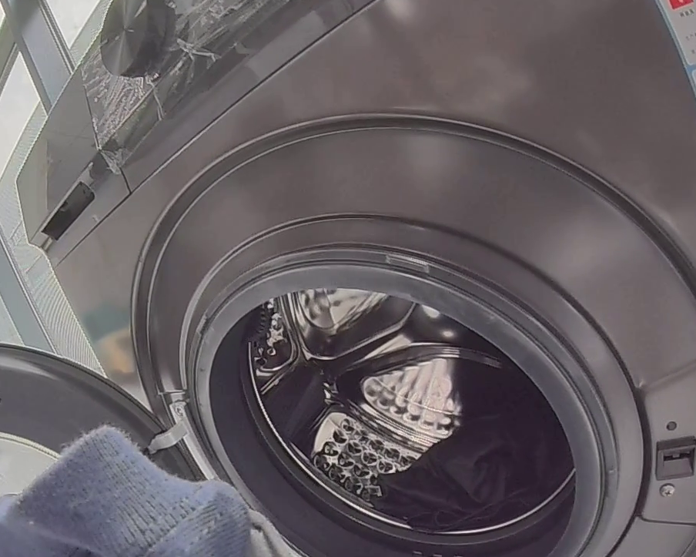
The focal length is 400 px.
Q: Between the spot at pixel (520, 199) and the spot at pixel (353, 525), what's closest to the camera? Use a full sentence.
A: Between the spot at pixel (520, 199) and the spot at pixel (353, 525), the one more in the foreground is the spot at pixel (520, 199).
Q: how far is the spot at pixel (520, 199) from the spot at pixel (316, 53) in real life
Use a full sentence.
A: The estimated distance from the spot at pixel (520, 199) to the spot at pixel (316, 53) is 112 millimeters.
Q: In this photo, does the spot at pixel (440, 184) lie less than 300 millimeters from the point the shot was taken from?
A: Yes
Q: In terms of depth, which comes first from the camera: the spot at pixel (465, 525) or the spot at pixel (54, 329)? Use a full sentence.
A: Of the spot at pixel (465, 525) and the spot at pixel (54, 329), the one in front from the camera's view is the spot at pixel (465, 525).
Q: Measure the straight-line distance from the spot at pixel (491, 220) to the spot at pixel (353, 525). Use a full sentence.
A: The spot at pixel (491, 220) and the spot at pixel (353, 525) sit about 344 millimeters from each other.
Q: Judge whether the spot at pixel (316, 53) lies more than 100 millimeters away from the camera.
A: Yes
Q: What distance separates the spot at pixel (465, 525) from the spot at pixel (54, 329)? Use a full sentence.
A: A straight line from the spot at pixel (465, 525) to the spot at pixel (54, 329) would be 2491 millimeters long.
